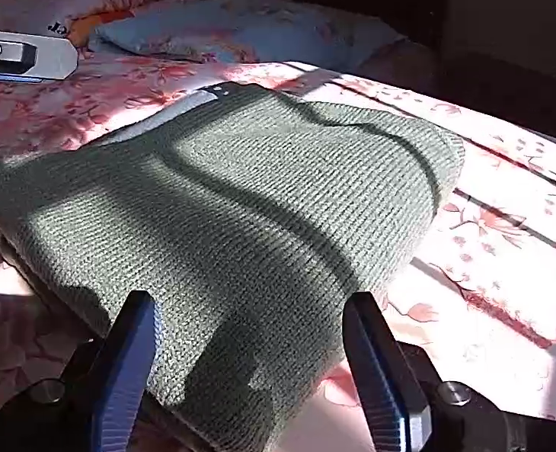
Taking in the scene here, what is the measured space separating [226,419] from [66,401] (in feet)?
0.345

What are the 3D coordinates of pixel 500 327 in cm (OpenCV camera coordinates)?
(13.7, 6.5, 26.4)

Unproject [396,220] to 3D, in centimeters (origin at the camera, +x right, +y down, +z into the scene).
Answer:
(6.4, -0.2, 24.9)

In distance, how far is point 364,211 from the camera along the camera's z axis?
0.251 m

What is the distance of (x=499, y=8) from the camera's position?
1452mm

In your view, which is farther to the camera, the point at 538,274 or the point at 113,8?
the point at 113,8

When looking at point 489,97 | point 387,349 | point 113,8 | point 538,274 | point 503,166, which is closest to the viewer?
point 387,349

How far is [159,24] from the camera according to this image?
108.8 cm

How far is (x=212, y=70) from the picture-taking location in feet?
1.977

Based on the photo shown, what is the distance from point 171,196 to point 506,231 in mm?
258

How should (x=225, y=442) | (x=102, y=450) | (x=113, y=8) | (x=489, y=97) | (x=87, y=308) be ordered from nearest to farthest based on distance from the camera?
(x=102, y=450) < (x=225, y=442) < (x=87, y=308) < (x=113, y=8) < (x=489, y=97)

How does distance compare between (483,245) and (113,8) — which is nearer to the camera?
(483,245)

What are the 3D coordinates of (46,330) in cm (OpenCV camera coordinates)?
(-13.2, 6.3, 24.4)

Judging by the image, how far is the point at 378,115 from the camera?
34.6 centimetres

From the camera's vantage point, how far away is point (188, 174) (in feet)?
0.881

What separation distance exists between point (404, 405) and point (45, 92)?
0.581 metres

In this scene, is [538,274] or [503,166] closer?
[538,274]

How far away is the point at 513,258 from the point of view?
1.046 feet

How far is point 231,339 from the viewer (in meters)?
0.188

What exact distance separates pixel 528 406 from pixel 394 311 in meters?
0.101

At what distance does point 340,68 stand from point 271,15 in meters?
0.237

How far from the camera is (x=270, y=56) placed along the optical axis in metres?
1.023

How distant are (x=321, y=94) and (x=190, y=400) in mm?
455
